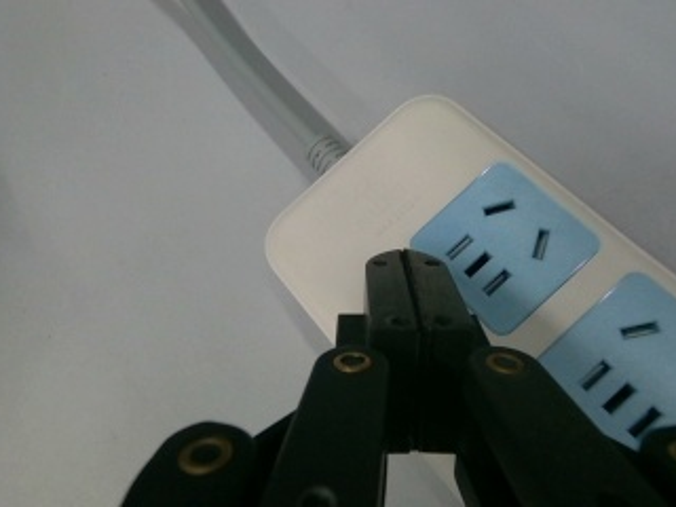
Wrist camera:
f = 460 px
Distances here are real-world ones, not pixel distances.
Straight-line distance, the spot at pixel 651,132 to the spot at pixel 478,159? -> About 6.4 cm, straight-line.
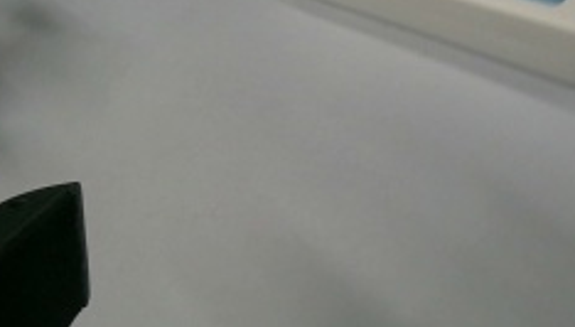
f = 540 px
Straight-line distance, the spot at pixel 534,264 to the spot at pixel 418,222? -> About 4.0 cm, straight-line.
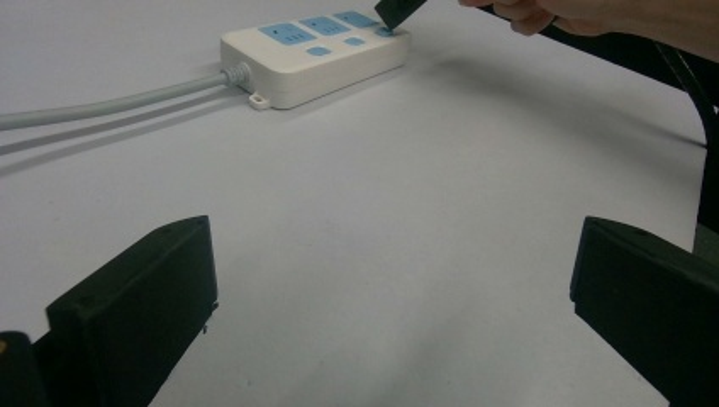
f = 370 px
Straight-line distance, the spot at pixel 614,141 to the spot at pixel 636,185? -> About 6.3 cm, straight-line.
